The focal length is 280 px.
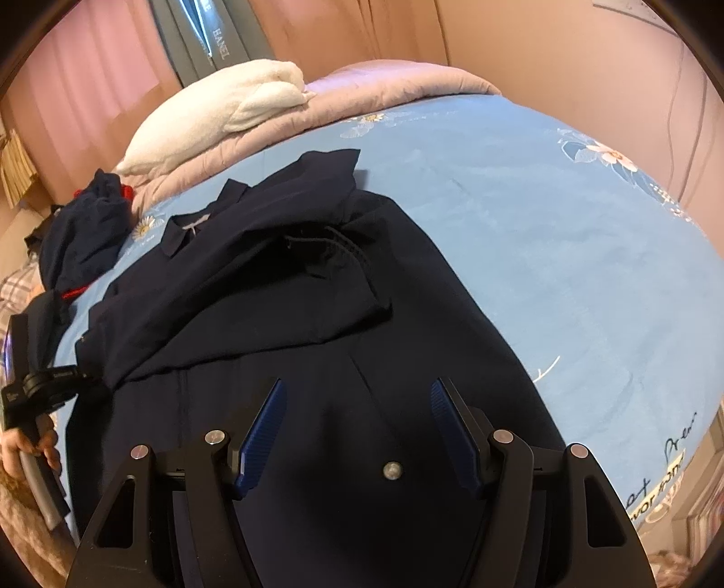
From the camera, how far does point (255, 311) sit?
0.695ft

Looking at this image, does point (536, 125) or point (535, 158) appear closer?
point (535, 158)

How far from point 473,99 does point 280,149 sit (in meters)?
0.470

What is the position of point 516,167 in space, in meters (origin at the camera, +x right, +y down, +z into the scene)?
(0.196, -0.183, 0.281)

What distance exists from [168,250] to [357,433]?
0.388 meters

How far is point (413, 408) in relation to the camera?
0.154 meters

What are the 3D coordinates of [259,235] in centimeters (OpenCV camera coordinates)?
(-7.5, -5.5, 19.0)

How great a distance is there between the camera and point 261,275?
22.2cm

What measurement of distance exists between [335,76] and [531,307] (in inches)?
40.47

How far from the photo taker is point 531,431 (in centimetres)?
11.9

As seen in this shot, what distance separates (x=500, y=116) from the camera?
39.5 cm

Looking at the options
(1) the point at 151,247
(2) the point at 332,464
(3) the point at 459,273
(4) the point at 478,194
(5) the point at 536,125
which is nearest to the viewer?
(2) the point at 332,464

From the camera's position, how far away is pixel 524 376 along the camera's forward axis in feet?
0.451

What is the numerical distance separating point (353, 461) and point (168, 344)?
19.5 centimetres

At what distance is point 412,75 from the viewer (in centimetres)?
51.8

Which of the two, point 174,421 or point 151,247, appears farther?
point 151,247

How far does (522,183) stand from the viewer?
0.258m

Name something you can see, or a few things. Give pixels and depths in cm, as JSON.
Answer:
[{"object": "jacket", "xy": [316, 316], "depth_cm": 19.9}]
